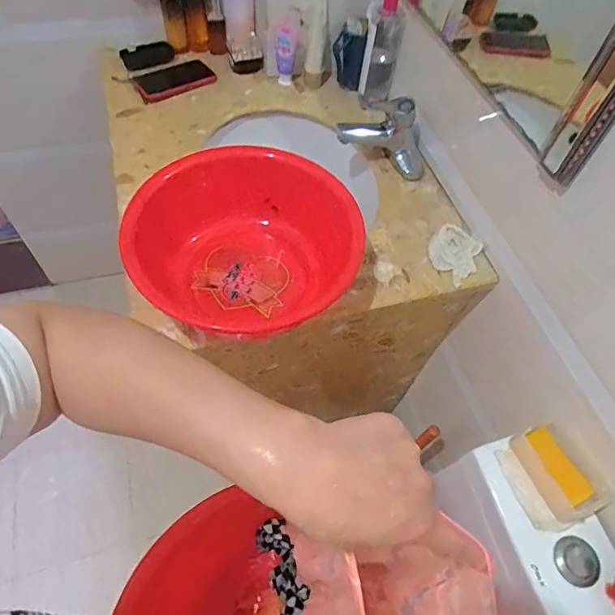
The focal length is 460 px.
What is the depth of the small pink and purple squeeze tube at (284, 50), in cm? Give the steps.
Edges: (288, 23), (282, 85)
Physical size ≈ 13.6 cm
Size in the image = √((288 − 282)² + (85 − 23)²) = 62 px
Distance from the camera = focal length × physical size / size in the image = 460 × 13.6 / 62 = 100.9 cm
